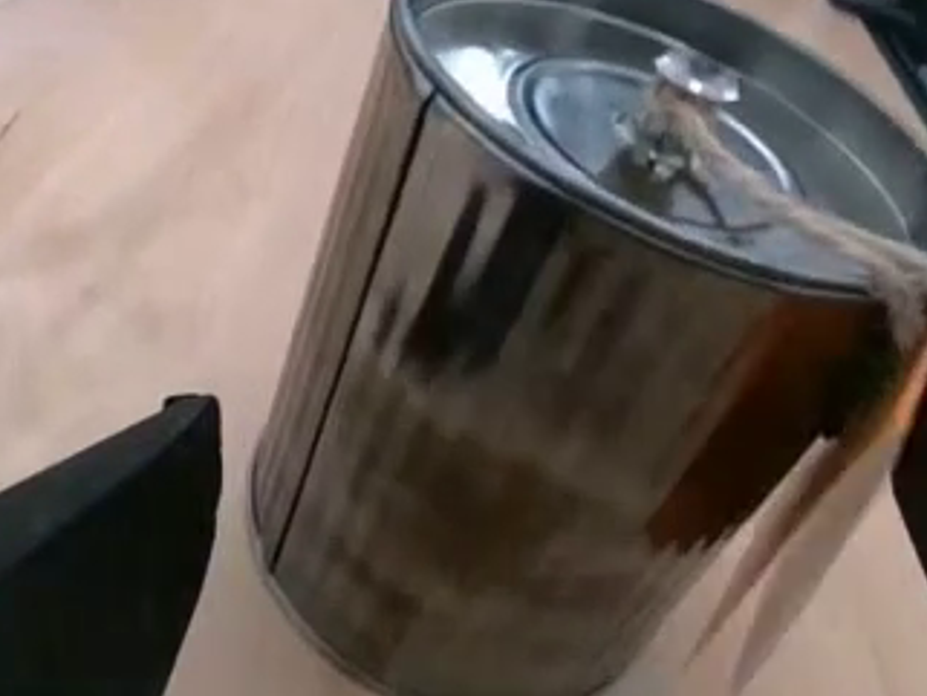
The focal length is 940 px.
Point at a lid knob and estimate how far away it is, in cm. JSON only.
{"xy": [697, 85], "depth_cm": 11.5}
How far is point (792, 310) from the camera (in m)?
0.092
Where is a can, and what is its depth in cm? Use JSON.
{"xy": [581, 348], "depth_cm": 9.6}
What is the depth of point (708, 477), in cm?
10.8
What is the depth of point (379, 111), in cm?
10.6
